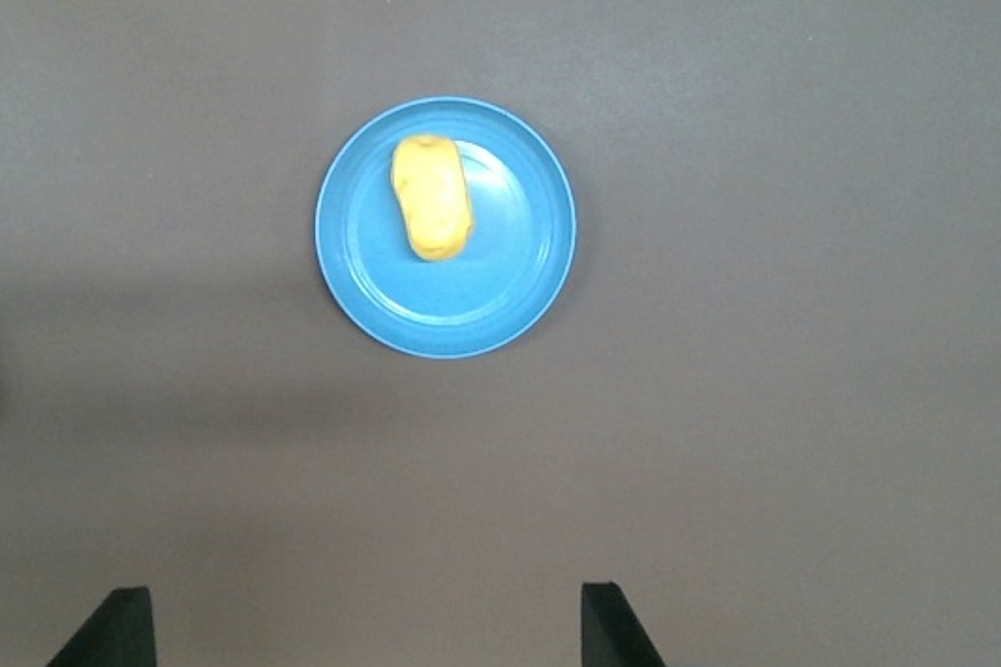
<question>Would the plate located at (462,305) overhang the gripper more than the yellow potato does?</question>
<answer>yes</answer>
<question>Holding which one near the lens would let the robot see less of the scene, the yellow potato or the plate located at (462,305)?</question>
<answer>the plate</answer>
